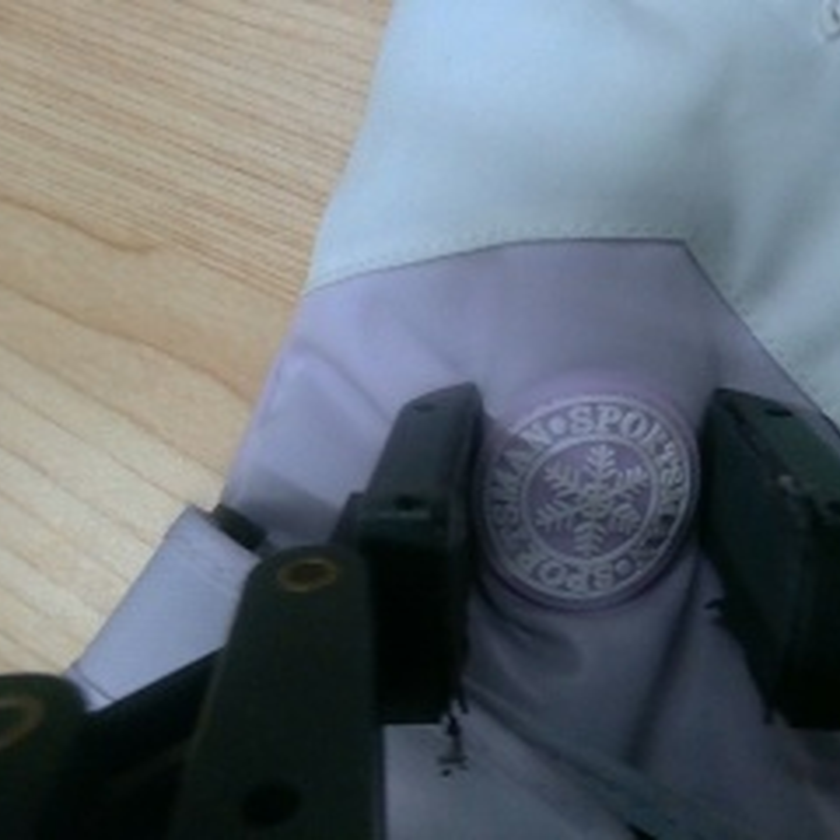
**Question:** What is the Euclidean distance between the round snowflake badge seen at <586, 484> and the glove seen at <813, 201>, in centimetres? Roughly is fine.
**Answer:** I'd say 5 cm.

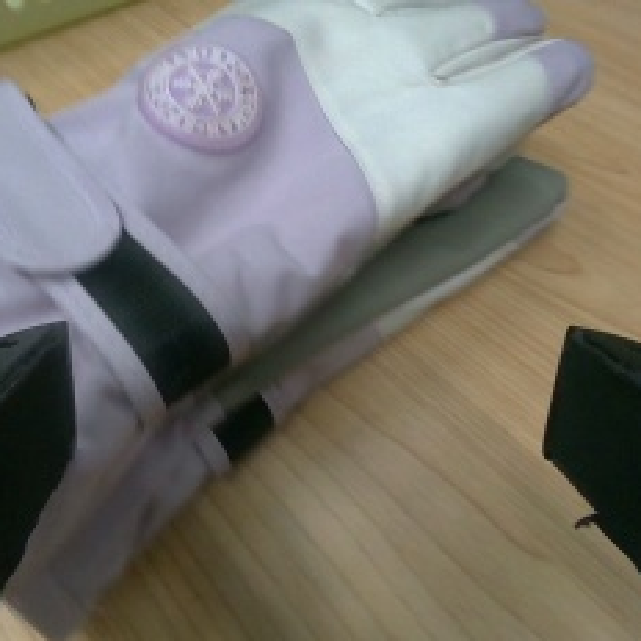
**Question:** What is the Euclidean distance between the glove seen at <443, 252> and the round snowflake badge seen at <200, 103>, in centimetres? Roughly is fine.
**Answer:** I'd say 9 cm.

